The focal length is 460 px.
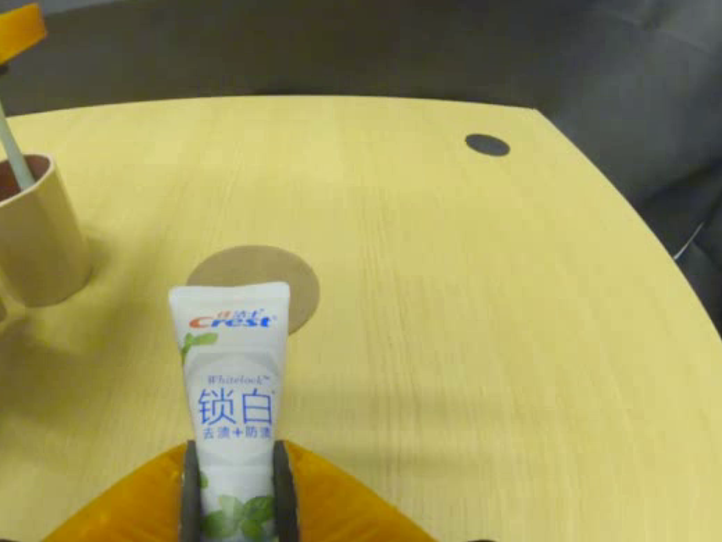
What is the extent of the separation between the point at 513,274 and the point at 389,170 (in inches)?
6.43

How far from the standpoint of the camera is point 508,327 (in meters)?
0.277

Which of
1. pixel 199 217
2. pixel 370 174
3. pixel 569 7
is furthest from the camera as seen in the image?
pixel 569 7

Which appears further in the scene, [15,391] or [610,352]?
[610,352]

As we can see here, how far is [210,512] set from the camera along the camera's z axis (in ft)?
0.350

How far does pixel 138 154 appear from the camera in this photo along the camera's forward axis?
1.301ft

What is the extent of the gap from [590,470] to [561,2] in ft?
1.893

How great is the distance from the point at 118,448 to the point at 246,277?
0.147 metres

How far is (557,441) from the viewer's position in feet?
0.714

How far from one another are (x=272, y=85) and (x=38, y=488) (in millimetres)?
540

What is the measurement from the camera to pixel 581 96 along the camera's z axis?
54.4 centimetres

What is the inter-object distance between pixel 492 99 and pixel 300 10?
0.929 ft

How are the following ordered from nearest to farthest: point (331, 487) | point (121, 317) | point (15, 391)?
point (331, 487), point (15, 391), point (121, 317)

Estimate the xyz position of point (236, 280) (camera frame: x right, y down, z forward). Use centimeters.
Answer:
(-8.0, 0.7, 28.2)

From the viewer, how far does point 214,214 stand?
0.333 metres

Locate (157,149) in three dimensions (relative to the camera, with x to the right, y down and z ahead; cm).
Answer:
(-20.3, -14.2, 40.6)

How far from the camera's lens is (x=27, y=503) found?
0.483 ft

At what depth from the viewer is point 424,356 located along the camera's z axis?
0.836 feet

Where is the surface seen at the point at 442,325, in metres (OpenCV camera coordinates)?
(0.051, 0.038, 0.273)

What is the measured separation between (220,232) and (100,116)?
0.333 metres

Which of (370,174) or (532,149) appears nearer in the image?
(370,174)

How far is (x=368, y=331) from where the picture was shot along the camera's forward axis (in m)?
0.264

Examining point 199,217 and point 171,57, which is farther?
point 171,57
